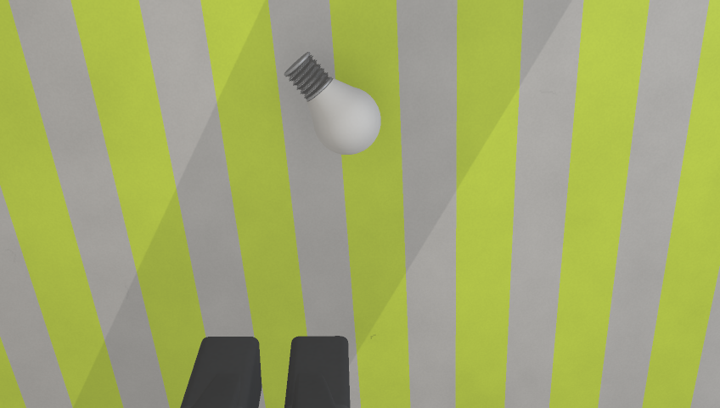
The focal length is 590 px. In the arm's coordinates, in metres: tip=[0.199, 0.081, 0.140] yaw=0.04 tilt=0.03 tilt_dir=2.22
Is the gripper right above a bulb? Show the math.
Bulb: pixel (336, 108)
Spot straight below the gripper: (314, 139)
Offset right in the picture ≈ 0.009 m
Offset up in the picture ≈ 0.018 m
Picture right, in the arm's axes = (cos(yaw), sin(yaw)) = (cos(0.04), sin(0.04)) = (0.999, 0.040)
Picture up, in the arm's axes = (-sin(yaw), cos(yaw)) = (-0.040, 0.999)
Move = offset right * picture right + offset up * picture up = 0.009 * (0.999, 0.040) + 0.018 * (-0.040, 0.999) = (0.008, 0.018) m
New position = tip + move = (0.199, 0.081) + (0.008, 0.018) = (0.207, 0.099) m
Length of the move = sqrt(0.008^2 + 0.018^2) = 0.01970 m
Lined up (within 0.02 m)? 0.01970 < 0.02, so yes
